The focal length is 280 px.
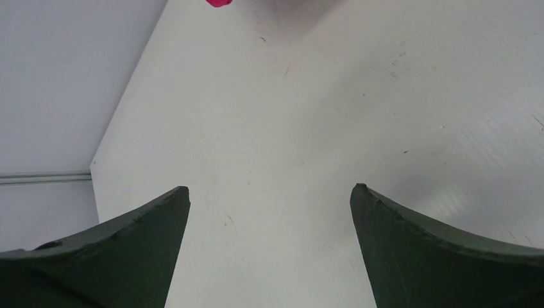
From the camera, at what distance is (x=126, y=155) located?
0.702 metres

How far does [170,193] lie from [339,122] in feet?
0.708

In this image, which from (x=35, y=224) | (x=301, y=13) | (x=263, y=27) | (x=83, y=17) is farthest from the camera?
(x=35, y=224)

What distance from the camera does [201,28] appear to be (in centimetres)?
48.9

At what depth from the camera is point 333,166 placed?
302 mm

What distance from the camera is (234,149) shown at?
0.417m

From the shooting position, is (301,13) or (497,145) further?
(301,13)

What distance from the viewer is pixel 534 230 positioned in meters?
0.191

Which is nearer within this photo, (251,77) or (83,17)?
(251,77)

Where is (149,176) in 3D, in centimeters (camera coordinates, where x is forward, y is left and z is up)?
(61.0, 26.8, -4.8)

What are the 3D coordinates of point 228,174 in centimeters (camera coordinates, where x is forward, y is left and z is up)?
(42.5, 6.4, -3.0)

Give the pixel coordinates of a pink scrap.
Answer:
(219, 2)

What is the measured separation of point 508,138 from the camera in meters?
0.202

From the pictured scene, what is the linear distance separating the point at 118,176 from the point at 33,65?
1.001 feet

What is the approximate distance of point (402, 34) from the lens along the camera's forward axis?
25.6 cm

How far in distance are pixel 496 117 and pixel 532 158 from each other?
0.036 meters

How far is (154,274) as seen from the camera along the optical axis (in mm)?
104

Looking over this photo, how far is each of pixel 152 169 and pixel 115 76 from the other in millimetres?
279
